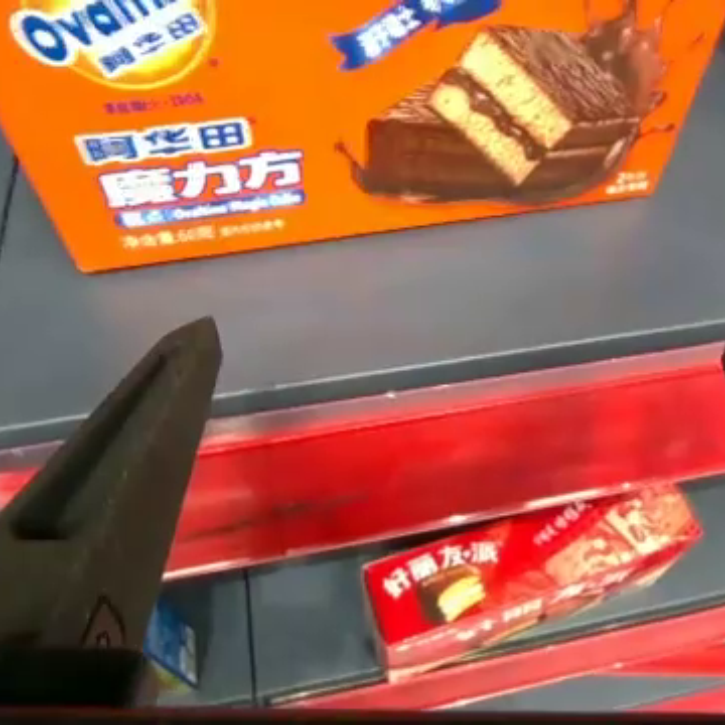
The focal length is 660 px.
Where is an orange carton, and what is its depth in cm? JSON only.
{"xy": [224, 123], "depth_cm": 16.4}
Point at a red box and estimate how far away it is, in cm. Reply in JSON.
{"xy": [524, 570], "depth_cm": 46.0}
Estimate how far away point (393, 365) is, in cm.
18.1
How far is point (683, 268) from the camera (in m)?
0.207
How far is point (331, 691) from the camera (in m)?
0.518
